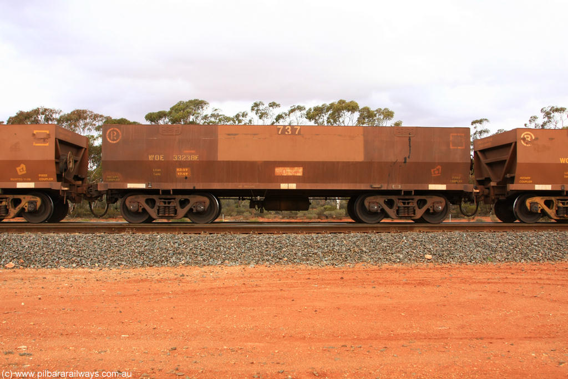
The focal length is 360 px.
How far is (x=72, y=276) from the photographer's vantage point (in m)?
5.83

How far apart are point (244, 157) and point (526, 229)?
27.4 ft

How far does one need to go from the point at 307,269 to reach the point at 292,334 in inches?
107

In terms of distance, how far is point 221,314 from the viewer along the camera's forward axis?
13.5 feet

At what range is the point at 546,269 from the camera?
6473mm

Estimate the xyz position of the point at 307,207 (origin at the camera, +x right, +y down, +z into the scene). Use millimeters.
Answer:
(775, 583, 11680)

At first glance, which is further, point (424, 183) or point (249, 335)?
point (424, 183)

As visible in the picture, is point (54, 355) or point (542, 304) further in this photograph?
point (542, 304)

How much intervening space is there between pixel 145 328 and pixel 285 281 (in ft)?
7.66

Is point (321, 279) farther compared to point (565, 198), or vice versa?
point (565, 198)

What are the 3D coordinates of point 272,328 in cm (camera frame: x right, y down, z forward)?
(-12, 146, 373)

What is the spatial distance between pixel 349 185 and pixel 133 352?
8.57m

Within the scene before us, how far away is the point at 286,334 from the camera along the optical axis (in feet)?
11.8

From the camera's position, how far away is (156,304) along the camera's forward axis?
4.43 metres

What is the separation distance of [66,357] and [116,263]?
3.63m

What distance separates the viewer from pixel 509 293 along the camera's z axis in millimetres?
4961

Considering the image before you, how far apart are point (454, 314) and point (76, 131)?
32575 mm

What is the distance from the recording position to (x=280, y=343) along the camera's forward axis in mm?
3402

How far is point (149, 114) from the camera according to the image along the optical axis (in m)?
36.0

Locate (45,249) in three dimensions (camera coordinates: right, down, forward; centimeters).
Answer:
(-462, 117, 688)

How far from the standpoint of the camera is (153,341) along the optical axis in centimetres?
341

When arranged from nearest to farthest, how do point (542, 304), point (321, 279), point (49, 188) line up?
point (542, 304) → point (321, 279) → point (49, 188)

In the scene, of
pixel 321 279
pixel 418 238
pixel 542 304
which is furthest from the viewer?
pixel 418 238
